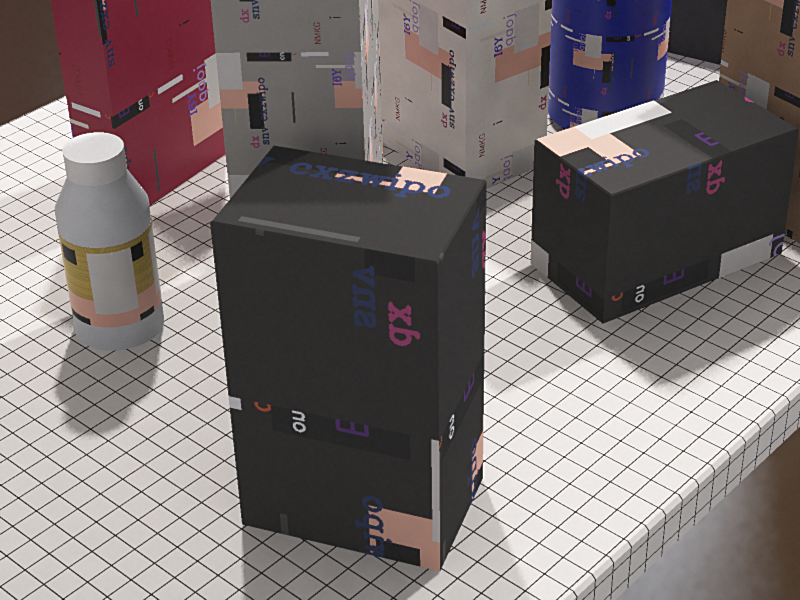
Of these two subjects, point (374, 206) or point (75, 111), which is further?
point (75, 111)

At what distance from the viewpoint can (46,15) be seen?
3051mm

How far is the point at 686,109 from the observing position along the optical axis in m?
0.869

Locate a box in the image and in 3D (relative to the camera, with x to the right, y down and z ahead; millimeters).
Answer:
(355, 350), at (-18, 20, 645)

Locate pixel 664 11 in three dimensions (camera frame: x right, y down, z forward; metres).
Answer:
(0.158, -0.172, 0.961)

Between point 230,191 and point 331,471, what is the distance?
132 mm

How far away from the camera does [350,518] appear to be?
2.300 feet

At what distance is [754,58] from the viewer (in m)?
0.879

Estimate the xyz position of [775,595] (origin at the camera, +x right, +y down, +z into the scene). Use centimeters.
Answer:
(41.9, 33.0, 179.5)

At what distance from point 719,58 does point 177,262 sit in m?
0.408

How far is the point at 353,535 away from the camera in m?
0.707

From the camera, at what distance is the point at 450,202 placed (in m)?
0.641

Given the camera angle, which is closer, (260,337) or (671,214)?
(260,337)

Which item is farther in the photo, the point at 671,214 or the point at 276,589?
the point at 671,214

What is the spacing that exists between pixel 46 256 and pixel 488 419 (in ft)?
0.936

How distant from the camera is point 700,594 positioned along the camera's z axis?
179.9 cm

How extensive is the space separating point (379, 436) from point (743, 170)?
286mm

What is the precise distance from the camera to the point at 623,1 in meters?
0.941
